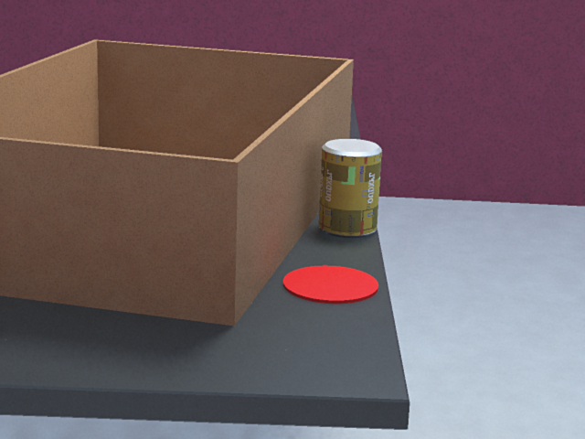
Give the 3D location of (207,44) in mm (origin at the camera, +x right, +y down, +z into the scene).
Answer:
(-307, -629, 4110)

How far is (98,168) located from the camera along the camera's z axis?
1.132 m

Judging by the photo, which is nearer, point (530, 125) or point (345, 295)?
point (345, 295)

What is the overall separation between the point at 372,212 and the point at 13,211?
459 mm

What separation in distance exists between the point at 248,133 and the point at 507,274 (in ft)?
6.429

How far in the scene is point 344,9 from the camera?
4049mm

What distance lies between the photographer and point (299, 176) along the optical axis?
1.374m

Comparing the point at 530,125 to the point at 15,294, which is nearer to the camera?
the point at 15,294

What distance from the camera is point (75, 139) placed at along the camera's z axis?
5.540 ft

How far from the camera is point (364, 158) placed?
1.387 metres

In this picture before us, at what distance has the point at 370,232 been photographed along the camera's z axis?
1426mm

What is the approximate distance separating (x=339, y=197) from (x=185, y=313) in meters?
0.321

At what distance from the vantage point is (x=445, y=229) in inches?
154.11

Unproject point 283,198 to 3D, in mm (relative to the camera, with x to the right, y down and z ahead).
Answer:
(-10, -23, 1305)

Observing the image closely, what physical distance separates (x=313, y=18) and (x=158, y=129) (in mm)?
2403

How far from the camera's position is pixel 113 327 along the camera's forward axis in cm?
113.3

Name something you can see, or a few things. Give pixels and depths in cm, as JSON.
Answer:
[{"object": "can", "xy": [349, 187], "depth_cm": 139.6}]

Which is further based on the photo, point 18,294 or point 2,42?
point 2,42
